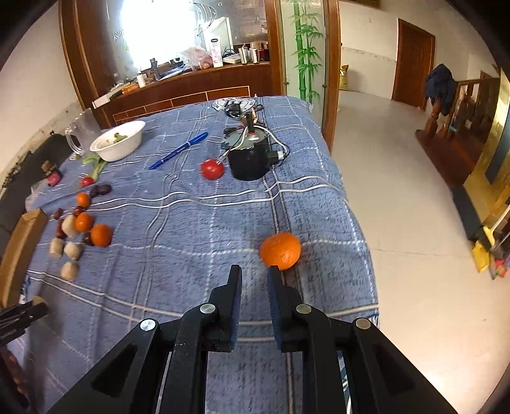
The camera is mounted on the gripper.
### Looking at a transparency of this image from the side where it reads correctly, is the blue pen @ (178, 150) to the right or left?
left

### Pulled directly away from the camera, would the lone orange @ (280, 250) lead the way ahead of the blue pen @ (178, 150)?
no

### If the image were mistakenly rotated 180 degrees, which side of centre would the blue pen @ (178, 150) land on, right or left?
right

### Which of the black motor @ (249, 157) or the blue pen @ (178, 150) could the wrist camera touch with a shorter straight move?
the black motor

